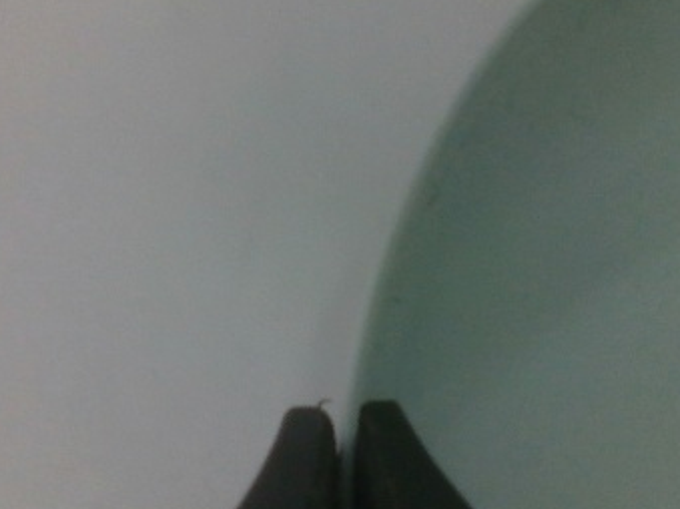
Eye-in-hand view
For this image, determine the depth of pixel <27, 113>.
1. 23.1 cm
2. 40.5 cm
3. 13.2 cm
1.
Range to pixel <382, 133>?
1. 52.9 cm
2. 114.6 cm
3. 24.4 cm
3.
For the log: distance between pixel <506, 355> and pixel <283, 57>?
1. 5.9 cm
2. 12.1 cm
2.
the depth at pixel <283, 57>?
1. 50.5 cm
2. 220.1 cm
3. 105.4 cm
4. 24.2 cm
4.
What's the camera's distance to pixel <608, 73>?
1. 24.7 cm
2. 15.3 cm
2.
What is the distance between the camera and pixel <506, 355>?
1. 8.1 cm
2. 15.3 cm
2.
